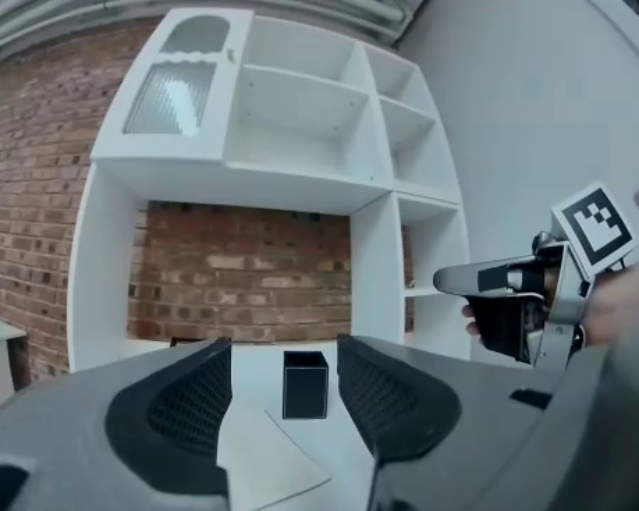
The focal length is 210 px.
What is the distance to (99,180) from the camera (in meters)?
0.276

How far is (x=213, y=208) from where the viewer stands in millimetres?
621

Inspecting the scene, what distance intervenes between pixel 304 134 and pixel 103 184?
0.650m

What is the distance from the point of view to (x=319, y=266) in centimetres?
73.5

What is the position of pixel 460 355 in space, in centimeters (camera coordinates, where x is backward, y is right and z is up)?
(-57.7, 43.3, -30.7)

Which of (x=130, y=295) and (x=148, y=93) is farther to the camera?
(x=130, y=295)

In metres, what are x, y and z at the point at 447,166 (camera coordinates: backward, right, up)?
(-0.622, 0.430, 0.280)

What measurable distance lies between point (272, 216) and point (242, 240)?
12.9 cm

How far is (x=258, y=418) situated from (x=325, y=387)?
14.5 centimetres

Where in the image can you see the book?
(267, 454)

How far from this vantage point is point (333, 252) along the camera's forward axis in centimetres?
75.9

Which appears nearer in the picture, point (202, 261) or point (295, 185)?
point (295, 185)

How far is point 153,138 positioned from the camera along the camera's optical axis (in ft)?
0.968

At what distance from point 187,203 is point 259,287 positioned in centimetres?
37.0

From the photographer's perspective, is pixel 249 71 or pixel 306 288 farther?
pixel 306 288

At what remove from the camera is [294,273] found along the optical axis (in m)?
0.702

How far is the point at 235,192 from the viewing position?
1.613 feet

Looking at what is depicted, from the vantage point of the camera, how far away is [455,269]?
19.9cm

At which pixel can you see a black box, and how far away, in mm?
[305,386], 372 mm
